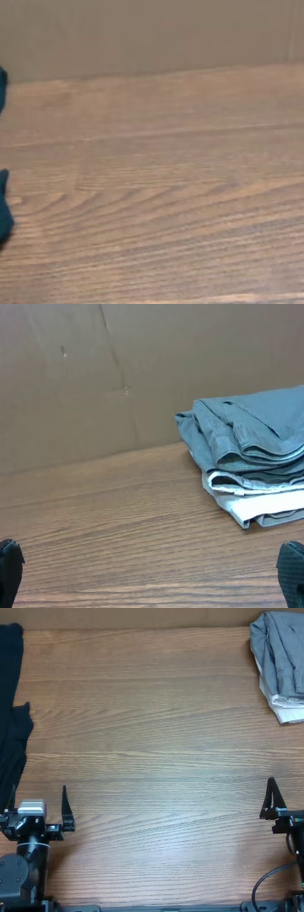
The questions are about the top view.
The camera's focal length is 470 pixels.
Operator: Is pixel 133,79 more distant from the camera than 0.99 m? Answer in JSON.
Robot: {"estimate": false}
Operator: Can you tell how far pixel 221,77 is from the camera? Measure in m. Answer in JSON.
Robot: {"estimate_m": 0.592}
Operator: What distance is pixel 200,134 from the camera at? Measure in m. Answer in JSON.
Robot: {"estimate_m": 0.478}
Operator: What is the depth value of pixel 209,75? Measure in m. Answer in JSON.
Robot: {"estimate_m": 0.602}
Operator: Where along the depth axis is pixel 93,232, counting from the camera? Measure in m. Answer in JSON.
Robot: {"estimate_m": 0.357}
